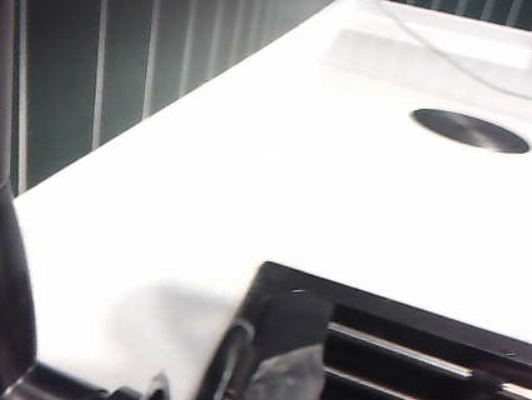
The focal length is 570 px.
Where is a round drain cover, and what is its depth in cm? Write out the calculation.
Location: (458, 126)
Edge pixels: (411, 113), (529, 148)
Apparent span = √((529 − 411)² + (148 − 113)²) = 123 px
Actual span ≈ 16.6 cm
Depth = focal length × actual span / apparent span = 570 × 16.6 / 123 = 76.9 cm
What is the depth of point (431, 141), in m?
0.732
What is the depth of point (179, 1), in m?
0.498
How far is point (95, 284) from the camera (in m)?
0.333
